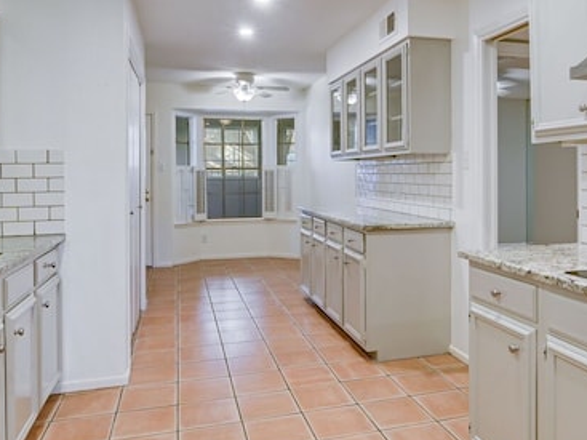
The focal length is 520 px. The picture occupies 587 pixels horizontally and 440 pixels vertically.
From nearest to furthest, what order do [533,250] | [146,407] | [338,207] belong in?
1. [533,250]
2. [146,407]
3. [338,207]

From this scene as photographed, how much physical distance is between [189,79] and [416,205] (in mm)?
4037

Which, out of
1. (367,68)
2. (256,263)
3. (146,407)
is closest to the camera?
(146,407)

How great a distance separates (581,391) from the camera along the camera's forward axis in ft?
5.20

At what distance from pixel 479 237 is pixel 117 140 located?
226 cm

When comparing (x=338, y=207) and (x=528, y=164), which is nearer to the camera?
(x=528, y=164)

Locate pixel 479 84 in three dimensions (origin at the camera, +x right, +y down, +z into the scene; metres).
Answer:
(1.17, -0.86, 3.14)

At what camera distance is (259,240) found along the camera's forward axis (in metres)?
7.81

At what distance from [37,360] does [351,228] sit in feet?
6.51

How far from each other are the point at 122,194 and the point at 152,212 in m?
4.17

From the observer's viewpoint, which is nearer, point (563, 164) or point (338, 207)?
point (563, 164)

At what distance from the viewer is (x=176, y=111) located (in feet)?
23.8

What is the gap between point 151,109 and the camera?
7118 millimetres

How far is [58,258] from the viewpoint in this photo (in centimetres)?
306

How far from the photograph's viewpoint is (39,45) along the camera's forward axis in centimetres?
304

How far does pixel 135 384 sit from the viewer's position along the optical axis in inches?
130

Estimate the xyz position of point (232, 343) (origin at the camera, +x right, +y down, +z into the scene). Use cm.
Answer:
(-44, 90, 404)

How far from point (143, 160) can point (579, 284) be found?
13.4 feet

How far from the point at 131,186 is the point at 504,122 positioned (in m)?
3.18

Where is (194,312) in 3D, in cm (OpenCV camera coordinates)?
(-88, 82, 492)

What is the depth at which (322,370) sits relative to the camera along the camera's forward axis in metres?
3.42

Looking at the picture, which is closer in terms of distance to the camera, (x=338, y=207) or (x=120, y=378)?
(x=120, y=378)

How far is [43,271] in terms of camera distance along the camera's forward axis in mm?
2769
